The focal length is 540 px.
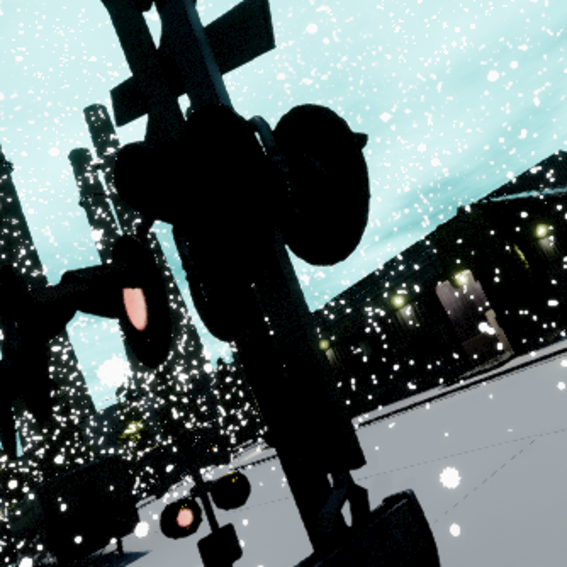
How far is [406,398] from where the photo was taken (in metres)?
34.2

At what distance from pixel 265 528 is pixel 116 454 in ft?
29.2

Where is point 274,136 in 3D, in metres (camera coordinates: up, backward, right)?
(0.69, -2.52, -0.03)

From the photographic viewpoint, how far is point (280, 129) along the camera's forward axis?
104 inches

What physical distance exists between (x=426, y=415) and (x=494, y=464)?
1422cm

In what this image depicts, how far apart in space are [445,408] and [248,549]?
40.3ft

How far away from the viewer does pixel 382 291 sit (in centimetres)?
3404

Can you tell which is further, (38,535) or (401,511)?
(38,535)

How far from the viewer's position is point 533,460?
29.7 feet

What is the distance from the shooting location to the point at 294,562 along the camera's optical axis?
10408mm

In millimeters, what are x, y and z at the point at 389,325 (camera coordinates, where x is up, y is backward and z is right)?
(-2536, -33988, 6877)

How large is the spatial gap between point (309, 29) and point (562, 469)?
7705 mm

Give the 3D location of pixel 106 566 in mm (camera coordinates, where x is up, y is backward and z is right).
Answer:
(-10721, -23443, -6513)

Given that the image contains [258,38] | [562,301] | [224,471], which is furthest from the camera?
[224,471]

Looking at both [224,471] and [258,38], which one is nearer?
[258,38]

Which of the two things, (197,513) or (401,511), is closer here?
(401,511)

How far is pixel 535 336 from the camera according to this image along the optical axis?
25385 mm

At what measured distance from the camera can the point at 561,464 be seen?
8204mm

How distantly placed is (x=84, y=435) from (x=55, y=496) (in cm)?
6619

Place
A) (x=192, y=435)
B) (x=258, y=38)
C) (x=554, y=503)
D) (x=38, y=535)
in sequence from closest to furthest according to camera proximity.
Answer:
(x=258, y=38) → (x=554, y=503) → (x=38, y=535) → (x=192, y=435)

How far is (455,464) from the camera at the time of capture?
11515mm

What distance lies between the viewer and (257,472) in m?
35.7

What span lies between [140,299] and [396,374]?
32866mm
